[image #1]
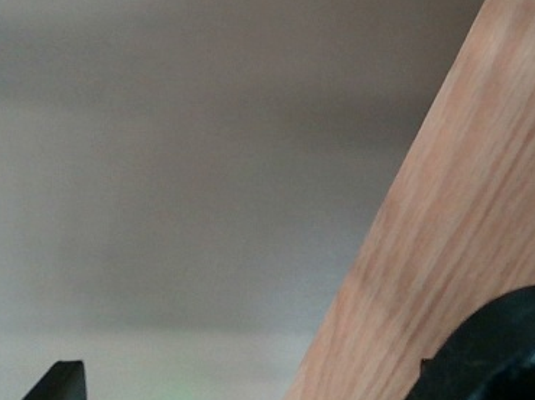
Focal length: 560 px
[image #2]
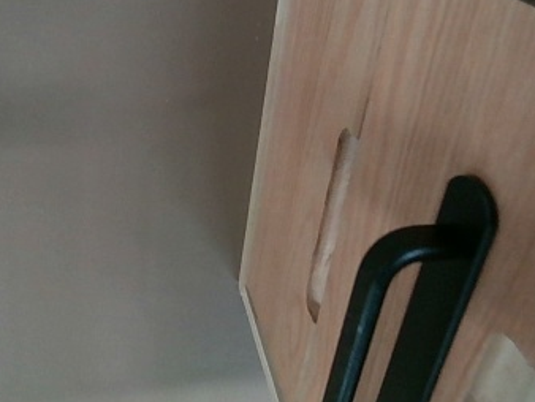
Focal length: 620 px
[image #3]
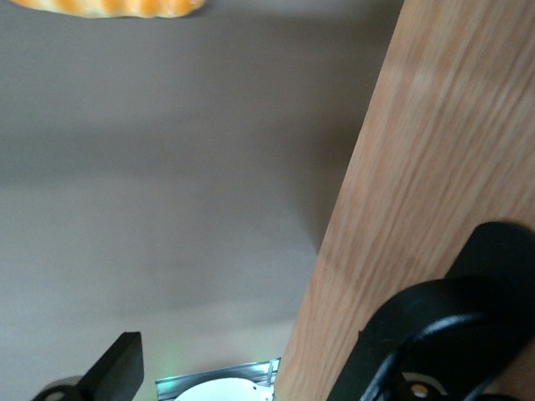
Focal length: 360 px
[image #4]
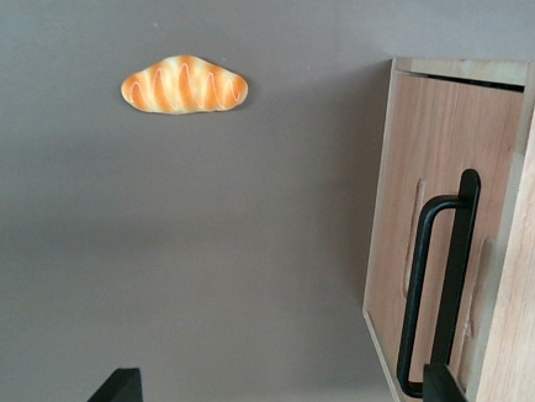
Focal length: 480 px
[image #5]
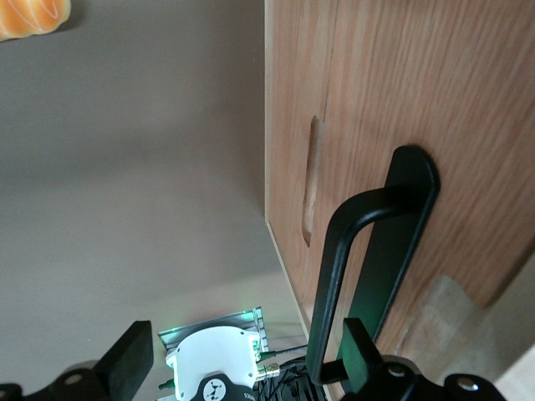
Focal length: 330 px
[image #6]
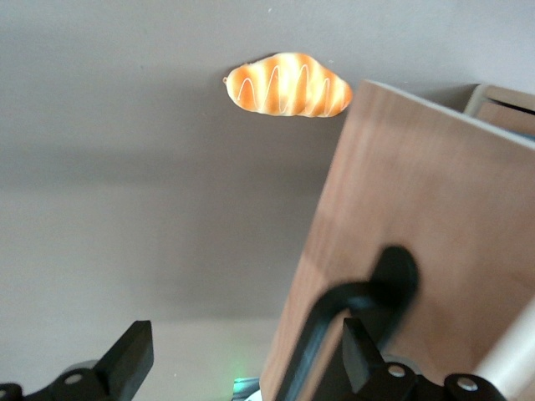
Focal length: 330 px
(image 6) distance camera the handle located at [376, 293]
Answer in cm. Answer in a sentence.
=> It's 16.3 cm away.
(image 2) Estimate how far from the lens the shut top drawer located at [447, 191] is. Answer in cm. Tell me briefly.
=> Close to 22.9 cm.
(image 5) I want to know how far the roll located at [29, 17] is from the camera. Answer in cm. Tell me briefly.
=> 25.3 cm from the camera.
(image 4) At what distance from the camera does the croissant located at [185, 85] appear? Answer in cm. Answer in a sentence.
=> The camera is 52.7 cm from the croissant located at [185, 85].
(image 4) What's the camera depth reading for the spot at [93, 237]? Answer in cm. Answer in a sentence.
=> That's 61.6 cm.
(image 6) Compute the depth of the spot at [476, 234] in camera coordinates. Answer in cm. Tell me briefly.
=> 12.4 cm from the camera.
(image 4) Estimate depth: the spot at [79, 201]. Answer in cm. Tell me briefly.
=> Estimated at 60.2 cm.
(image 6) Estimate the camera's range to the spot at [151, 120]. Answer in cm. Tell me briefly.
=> 33.9 cm, roughly.
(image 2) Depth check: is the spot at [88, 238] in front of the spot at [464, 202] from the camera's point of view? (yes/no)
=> no
